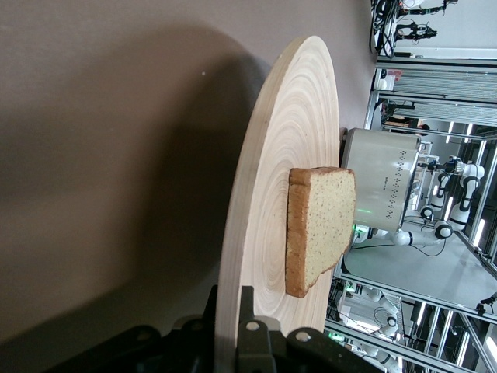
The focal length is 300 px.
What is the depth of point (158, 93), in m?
0.145
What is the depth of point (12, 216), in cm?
9.7
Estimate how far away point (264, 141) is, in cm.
12.4
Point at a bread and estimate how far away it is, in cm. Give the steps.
Position in the image: (318, 225)
Edge pixels: (318, 277), (322, 167)
Span in pixels = √((322 - 318)² + (277 - 167)²) = 110 px
Physical span ≈ 9.7 cm
Depth = focal length · physical span / span in pixels = 300 · 9.7 / 110 = 26.5 cm
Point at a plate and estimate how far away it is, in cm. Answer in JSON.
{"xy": [279, 179], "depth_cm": 21.0}
